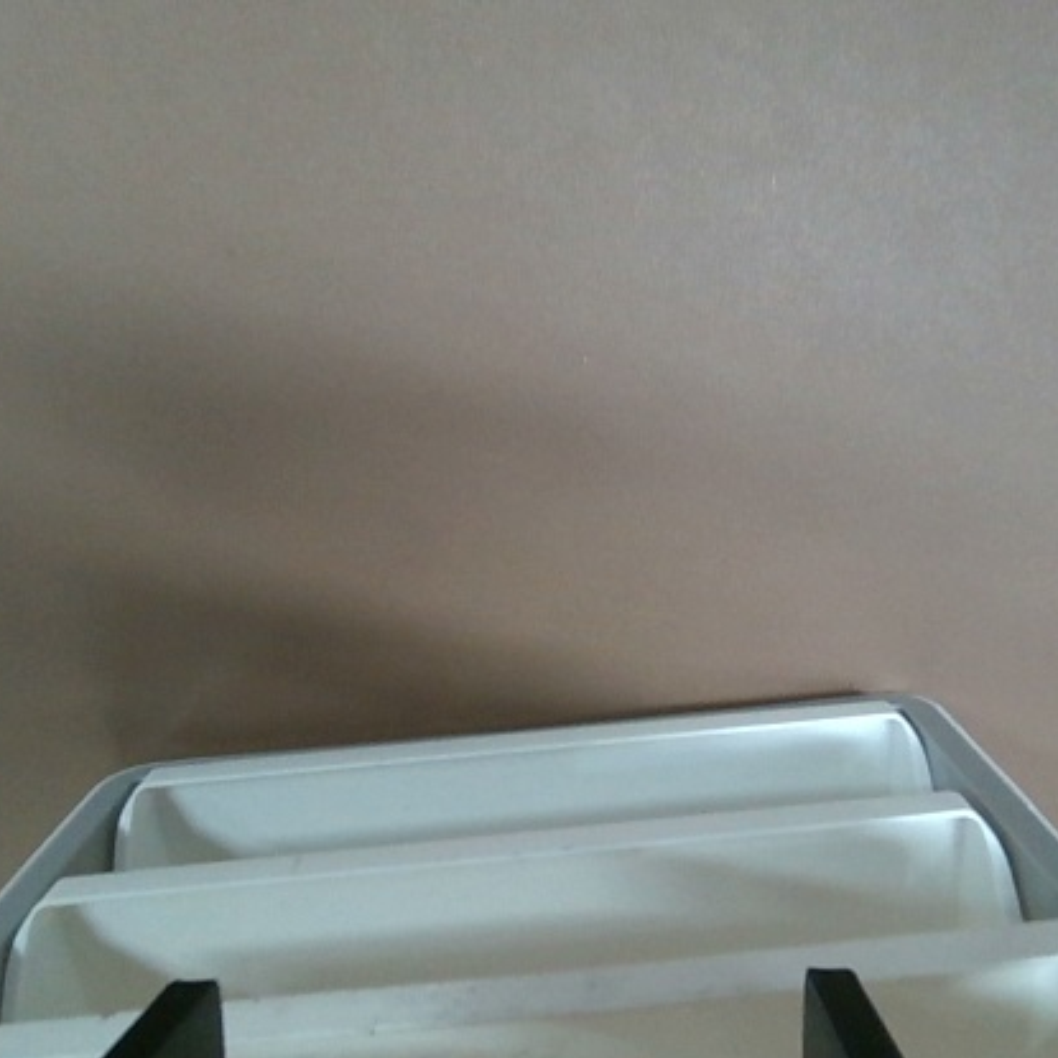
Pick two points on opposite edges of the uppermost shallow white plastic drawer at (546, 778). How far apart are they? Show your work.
Physical size ≈ 25.2 cm
Opposite edges: (121, 820), (918, 742)
Size in the image = sqrt((918 - 121)^2 + (820 - 742)^2) = 801 px
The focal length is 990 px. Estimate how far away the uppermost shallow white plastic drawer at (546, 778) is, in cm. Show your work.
Distance = focal length * physical size / size in the image = 990 * 25.2 / 801 = 31.1 cm
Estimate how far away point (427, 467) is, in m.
0.310
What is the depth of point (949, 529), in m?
0.325
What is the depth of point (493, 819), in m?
0.331
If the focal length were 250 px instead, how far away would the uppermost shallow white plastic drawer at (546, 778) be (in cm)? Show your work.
Distance = focal length * physical size / size in the image = 250 * 25.2 / 801 = 7.9 cm
